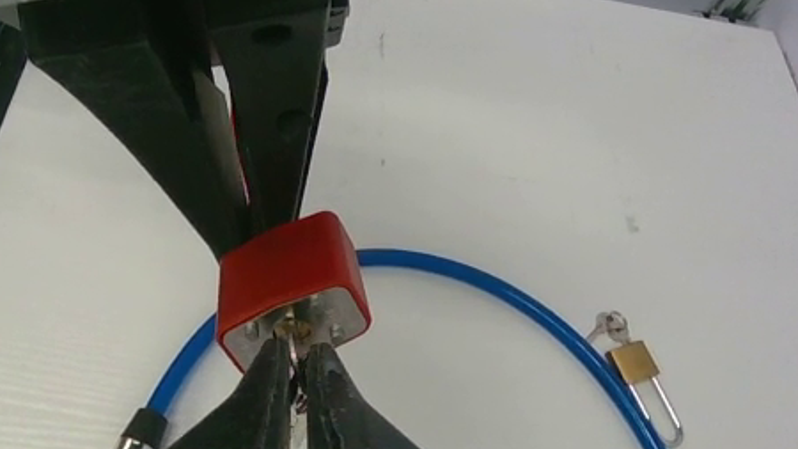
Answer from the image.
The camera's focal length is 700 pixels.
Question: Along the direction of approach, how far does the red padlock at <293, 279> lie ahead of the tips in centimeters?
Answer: Around 1.7 centimetres

